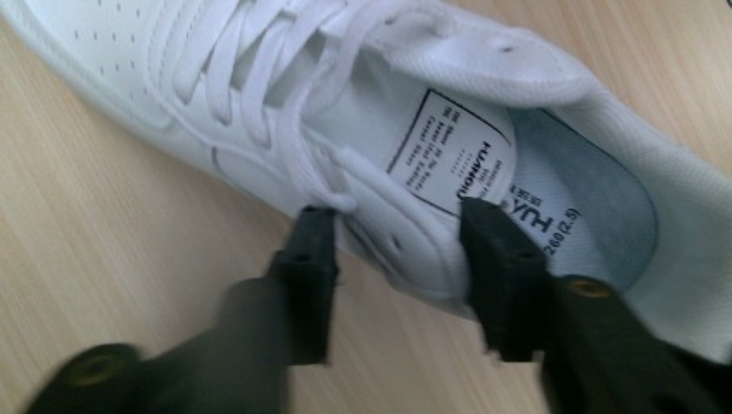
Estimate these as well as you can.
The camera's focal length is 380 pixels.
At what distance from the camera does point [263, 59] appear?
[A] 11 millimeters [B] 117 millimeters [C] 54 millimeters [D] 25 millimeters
B
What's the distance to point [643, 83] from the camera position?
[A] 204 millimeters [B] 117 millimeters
A
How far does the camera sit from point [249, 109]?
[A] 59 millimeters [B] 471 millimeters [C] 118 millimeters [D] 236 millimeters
C
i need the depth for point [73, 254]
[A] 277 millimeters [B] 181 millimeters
B
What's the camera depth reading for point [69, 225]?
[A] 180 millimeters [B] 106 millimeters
A
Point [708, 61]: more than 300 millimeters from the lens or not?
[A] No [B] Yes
A
